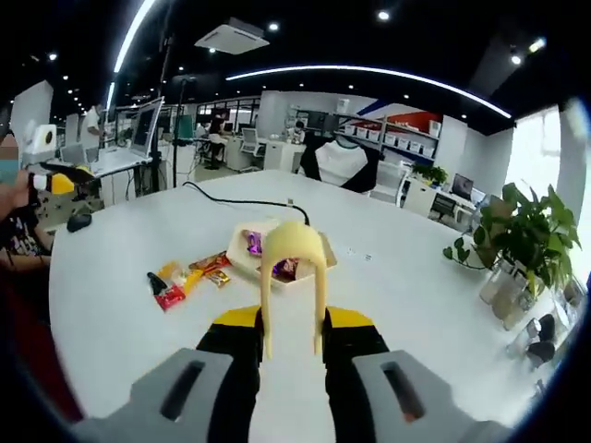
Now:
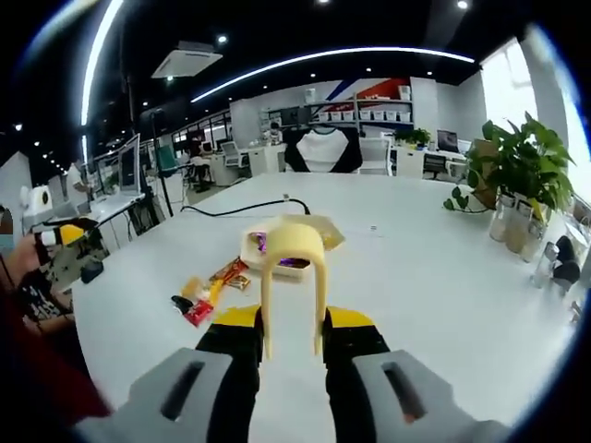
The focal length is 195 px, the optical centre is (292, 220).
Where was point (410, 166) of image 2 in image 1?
[419, 201]
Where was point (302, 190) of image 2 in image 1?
[308, 198]
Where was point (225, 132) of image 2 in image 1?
[250, 118]
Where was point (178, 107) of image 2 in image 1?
[212, 81]
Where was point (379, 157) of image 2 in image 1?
[391, 184]
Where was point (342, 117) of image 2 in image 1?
[367, 135]
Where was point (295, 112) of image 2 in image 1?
[323, 117]
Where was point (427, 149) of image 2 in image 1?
[440, 189]
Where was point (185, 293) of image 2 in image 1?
[161, 273]
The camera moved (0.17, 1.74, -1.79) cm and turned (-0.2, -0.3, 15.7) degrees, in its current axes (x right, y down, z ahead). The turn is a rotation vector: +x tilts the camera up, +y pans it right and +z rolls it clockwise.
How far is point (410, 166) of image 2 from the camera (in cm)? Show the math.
Match in image 1: (419, 201)
Lens distortion: too large to triangulate
Depth ≈ 218.4 cm
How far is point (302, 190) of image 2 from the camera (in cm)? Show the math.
Match in image 1: (308, 198)
Lens distortion: small
With the camera's turn undone = (308, 198) rotated by (0.2, 0.3, -15.7) degrees = (302, 194)
Parallax in y = 194 - 190 = 4 px, too small to triangulate
Depth ≈ 77.8 cm
